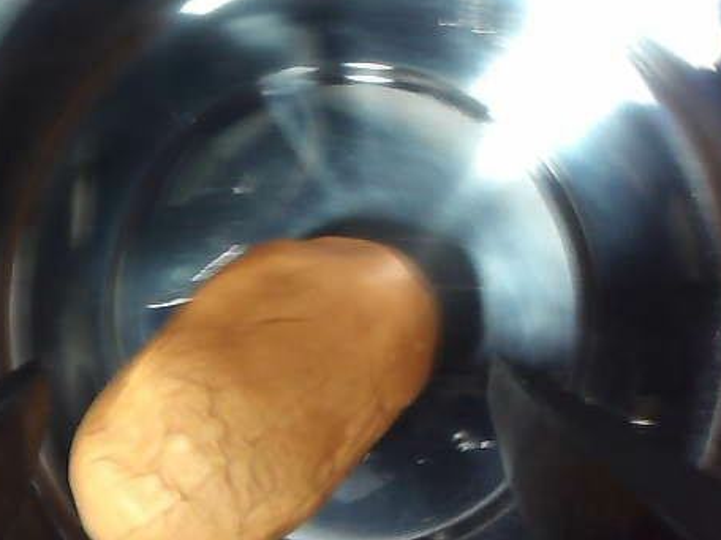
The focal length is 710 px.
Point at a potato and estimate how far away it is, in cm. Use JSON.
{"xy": [230, 430], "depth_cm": 13.5}
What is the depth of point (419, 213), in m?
0.20
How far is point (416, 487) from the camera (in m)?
0.19
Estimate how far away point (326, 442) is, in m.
0.14
